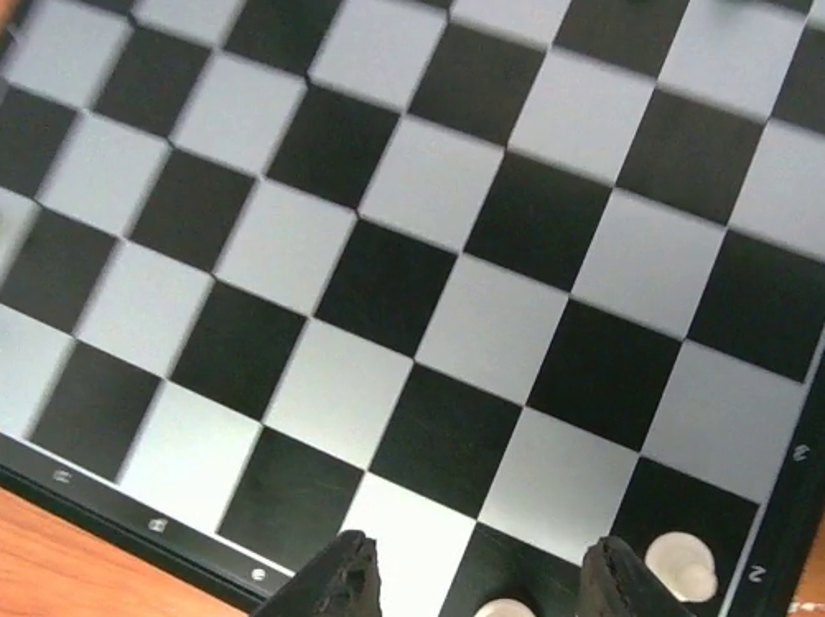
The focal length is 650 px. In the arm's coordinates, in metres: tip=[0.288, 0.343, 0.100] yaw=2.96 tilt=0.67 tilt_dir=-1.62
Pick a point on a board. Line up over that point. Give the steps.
Board: at (489, 262)
Spot straight below the gripper: (518, 518)
Gap right in the picture: about -0.006 m
Gap up in the picture: about 0.067 m
Picture right, in the arm's axes = (cos(yaw), sin(yaw)) = (cos(2.96), sin(2.96)) = (-0.984, 0.181)
Picture up, in the arm's axes = (-sin(yaw), cos(yaw)) = (-0.181, -0.984)
Move = gap right * picture right + gap up * picture up = -0.006 * (-0.984, 0.181) + 0.067 * (-0.181, -0.984) = (-0.006, -0.067) m
Target = tip + move = (0.288, 0.343) + (-0.006, -0.067) = (0.282, 0.276) m
Distance to move = sqrt((-0.006)^2 + (-0.067)^2) = 0.067 m
Already lined up (within 0.02 m)? 0.067 >= 0.02, so no
